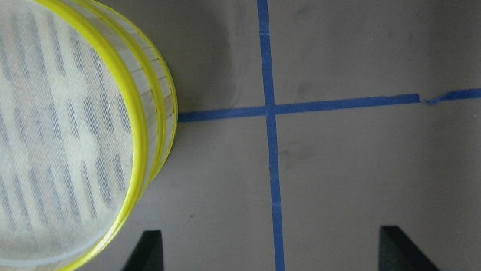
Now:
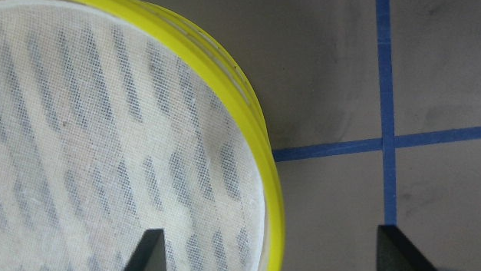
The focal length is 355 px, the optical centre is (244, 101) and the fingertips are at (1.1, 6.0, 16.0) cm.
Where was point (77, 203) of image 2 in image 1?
[21, 130]
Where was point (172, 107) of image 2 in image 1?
[85, 66]
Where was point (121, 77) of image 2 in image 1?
[52, 44]
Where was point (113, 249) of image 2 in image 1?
[45, 164]
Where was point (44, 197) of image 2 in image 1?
[0, 125]
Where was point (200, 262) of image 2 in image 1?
[105, 176]
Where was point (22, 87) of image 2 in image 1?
out of view
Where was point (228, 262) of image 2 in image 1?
[124, 176]
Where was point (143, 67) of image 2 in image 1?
[66, 38]
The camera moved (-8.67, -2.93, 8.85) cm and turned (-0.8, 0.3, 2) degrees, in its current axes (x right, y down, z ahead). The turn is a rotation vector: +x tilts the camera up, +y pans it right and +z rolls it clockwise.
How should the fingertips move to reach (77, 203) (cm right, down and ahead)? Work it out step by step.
Same point in image 1: (21, 130)
Lens distortion: small
Corrected for the turn = (21, 130) rotated by (0.8, -0.3, -2) degrees = (20, 133)
Disparity in y = 133 - 203 = -70 px
Pixels from centre = 133 - 101 = 32 px
Depth = (focal length * move down - pixels from centre * move ahead) / disparity = (355 * (-2.93) - 32 * 8.85) / (-70) = (-1040.15 - 283.2) / (-70) = -1323.35 / (-70) = 18.9 cm
Right of the camera = (x - centre x) * depth / focal length = (77 - 244) * 18.9 / 355 = -8.9 cm
Down from the camera = (y - centre y) * depth / focal length = (203 - 101) * 18.9 / 355 = 5.4 cm
From the fingertips = (right, down, depth) - fingertips = (-8.9, 5.4, 18.9) - (1.1, 6.0, 16.0) = (-10.0, -0.6, 2.9) cm
Would closing now pinch that exact spot? no
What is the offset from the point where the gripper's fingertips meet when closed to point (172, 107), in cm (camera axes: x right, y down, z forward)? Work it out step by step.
Same point in image 1: (85, 66)
Lens distortion: small
Corrected for the turn = (85, 66) rotated by (0.8, -0.3, -2) degrees = (81, 67)
Disparity in x = 81 - 172 = -91 px
Pixels from centre = 81 - 244 = -163 px
Depth = (focal length * move right - pixels from centre * move ahead) / disparity = (355 * (-8.67) - (-163) * 8.85) / (-91) = (-3077.85 - (-1442.55)) / (-91) = -1635.3 / (-91) = 18.0 cm
Right of the camera = (x - centre x) * depth / focal length = (172 - 244) * 18.0 / 355 = -3.7 cm
Down from the camera = (y - centre y) * depth / focal length = (107 - 101) * 18.0 / 355 = 0.3 cm
From the fingertips = (right, down, depth) - fingertips = (-3.7, 0.3, 18.0) - (1.1, 6.0, 16.0) = (-4.8, -5.7, 2.0) cm
Would closing now pinch that exact spot? no
